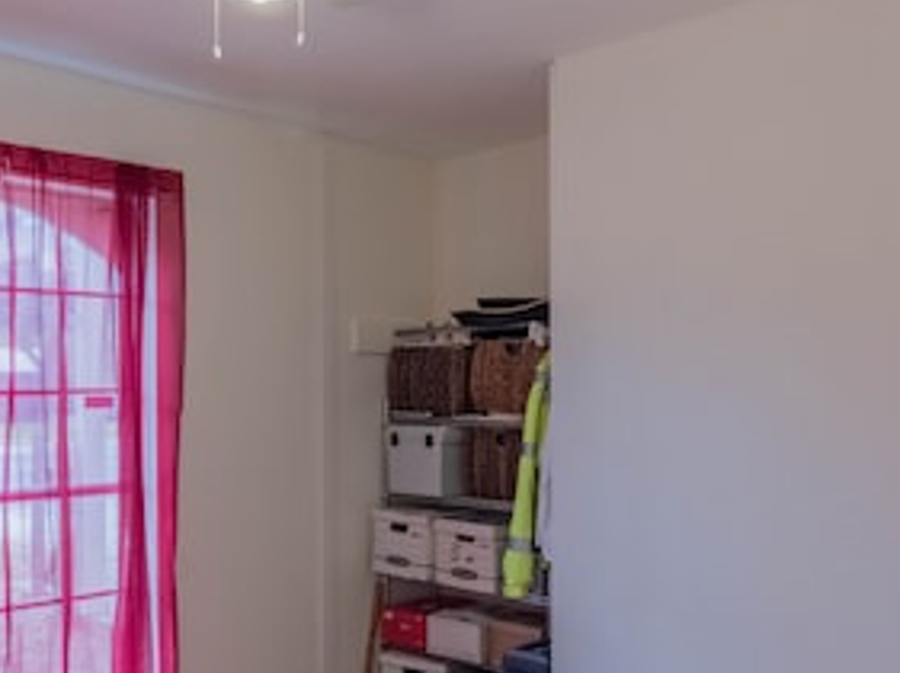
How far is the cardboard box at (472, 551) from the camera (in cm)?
404.7
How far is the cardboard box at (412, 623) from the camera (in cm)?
427.3
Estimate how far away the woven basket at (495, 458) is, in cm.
402.9
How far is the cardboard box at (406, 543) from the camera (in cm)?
429.7
